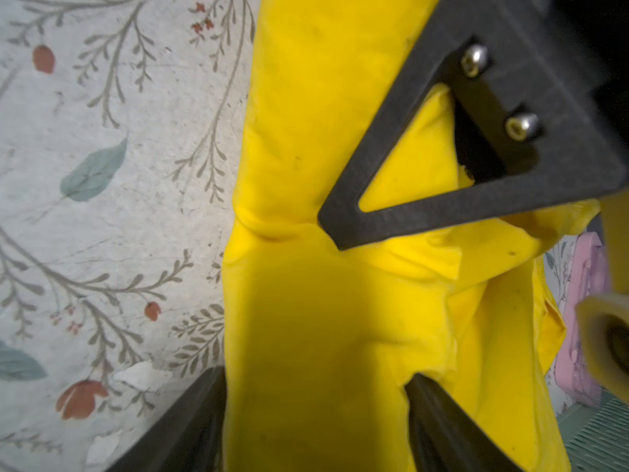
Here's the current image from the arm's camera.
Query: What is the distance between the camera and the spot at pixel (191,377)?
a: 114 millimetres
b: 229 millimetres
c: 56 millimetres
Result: a
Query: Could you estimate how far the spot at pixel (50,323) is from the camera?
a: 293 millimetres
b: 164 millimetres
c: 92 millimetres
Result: c
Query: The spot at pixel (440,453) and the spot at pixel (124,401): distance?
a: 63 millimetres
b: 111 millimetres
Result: b
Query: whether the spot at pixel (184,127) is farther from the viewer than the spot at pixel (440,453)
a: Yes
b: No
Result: a
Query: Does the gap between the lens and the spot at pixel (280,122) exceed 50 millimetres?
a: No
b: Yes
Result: b
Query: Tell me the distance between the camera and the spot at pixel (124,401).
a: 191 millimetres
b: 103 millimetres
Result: b
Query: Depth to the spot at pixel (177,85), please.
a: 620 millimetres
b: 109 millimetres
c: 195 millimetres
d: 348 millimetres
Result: b
